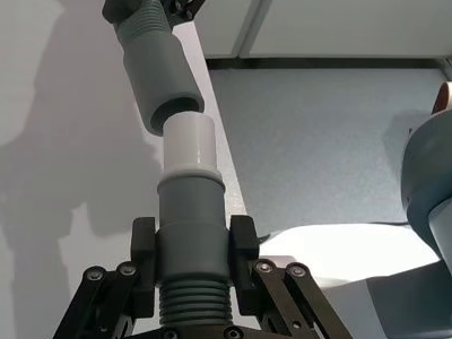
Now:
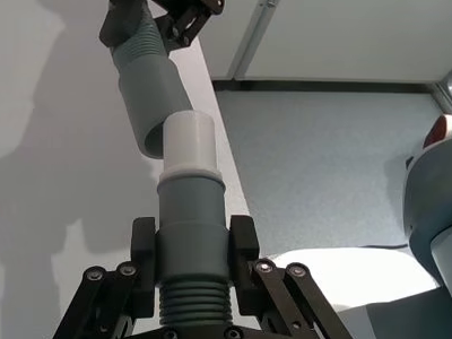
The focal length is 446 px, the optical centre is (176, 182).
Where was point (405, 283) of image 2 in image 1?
[404, 256]
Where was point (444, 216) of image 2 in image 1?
[441, 188]
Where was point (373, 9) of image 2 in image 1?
out of view
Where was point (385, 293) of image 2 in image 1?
[384, 266]
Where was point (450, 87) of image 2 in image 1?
out of view
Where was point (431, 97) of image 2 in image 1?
[440, 72]
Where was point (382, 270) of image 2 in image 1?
[385, 246]
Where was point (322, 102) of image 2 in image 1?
[328, 79]
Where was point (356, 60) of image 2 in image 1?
[363, 35]
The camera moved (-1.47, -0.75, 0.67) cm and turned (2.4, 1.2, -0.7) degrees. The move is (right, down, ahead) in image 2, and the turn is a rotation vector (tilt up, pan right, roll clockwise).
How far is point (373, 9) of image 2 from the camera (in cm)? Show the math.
In image 1: out of view, so can't triangulate
Depth ≈ 155.0 cm
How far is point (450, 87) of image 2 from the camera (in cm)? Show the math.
In image 1: out of view, so can't triangulate
Depth ≈ 206.9 cm
